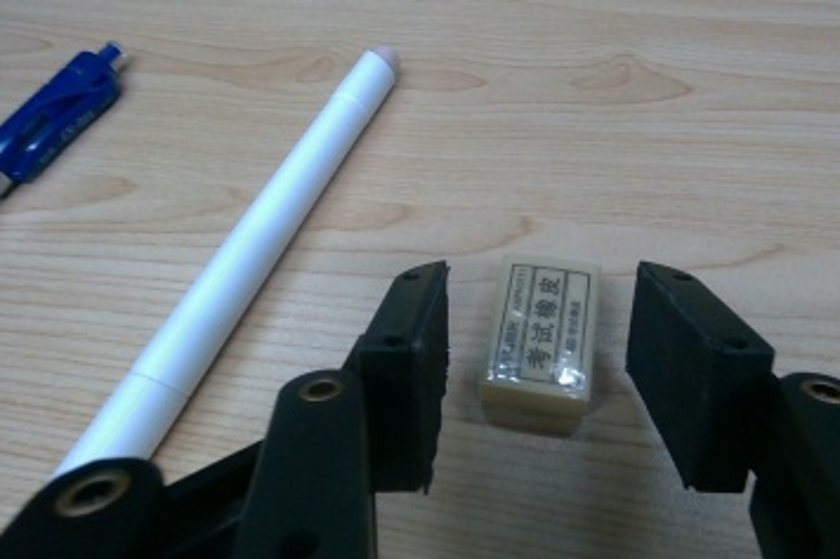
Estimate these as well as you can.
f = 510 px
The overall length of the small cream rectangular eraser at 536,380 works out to 3.4 cm.
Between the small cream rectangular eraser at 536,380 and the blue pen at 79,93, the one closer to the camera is the small cream rectangular eraser.
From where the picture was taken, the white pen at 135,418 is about 10.2 cm away.
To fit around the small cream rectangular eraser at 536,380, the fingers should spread 2.1 cm.
